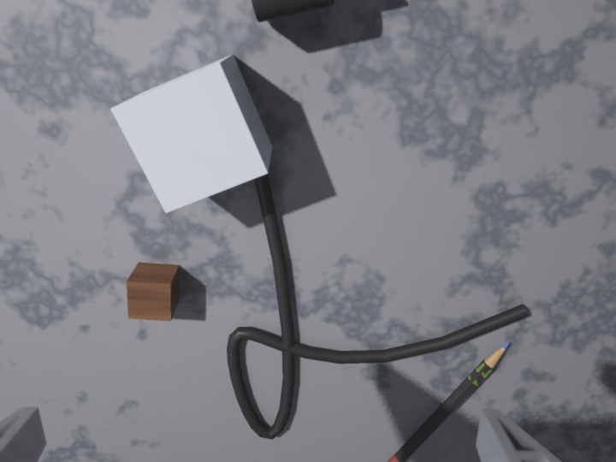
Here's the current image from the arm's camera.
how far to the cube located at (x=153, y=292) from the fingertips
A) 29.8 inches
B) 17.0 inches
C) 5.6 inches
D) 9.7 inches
C
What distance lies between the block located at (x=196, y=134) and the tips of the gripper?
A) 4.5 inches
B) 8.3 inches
A
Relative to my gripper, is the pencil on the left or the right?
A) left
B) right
B
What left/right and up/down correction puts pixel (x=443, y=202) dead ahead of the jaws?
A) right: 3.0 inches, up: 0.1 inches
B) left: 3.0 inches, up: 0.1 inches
A
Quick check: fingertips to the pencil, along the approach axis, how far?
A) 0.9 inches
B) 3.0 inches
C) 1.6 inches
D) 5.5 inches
D
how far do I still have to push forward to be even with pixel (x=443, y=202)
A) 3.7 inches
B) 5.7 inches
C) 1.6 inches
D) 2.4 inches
B
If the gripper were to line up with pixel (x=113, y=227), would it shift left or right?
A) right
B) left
B
